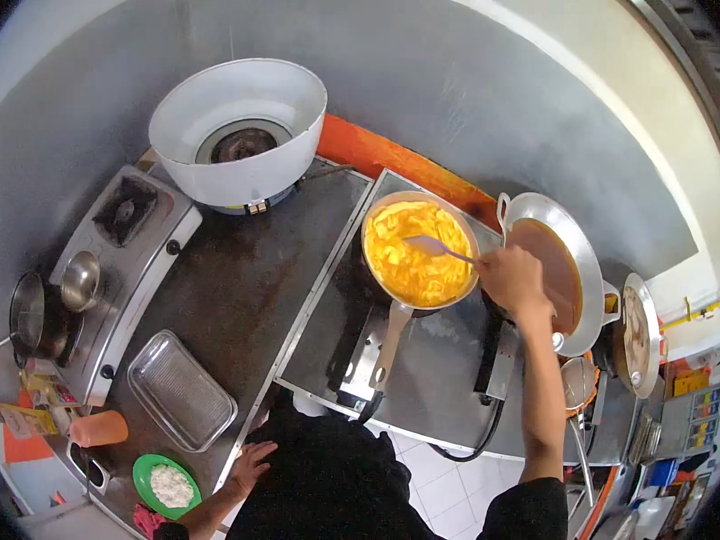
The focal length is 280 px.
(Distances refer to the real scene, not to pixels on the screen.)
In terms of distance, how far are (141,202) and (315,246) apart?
0.57 meters

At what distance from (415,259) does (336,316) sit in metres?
0.26

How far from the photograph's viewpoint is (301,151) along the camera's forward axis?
0.61m

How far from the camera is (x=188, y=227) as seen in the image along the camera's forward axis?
2.221 ft

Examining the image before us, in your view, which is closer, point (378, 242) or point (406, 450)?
point (378, 242)

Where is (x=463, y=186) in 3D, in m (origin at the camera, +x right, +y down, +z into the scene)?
(0.400, -0.320, 0.988)

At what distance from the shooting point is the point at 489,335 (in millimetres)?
799

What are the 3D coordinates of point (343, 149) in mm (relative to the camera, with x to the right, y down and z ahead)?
(-66, -497, 1072)

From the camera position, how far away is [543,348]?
0.30 m

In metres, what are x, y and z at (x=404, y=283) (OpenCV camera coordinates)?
(0.102, 0.030, 0.632)

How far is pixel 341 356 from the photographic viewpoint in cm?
71.9

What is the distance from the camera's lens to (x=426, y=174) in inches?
40.40

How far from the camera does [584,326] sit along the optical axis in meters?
0.65

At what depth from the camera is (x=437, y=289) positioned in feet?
2.10

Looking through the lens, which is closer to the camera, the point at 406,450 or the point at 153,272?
the point at 153,272

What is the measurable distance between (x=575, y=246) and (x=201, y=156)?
1284 millimetres

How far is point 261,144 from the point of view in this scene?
29.86 inches

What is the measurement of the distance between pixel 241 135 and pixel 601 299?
51.18 inches

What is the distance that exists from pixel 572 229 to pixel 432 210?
563 millimetres

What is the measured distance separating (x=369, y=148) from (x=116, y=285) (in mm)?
1005
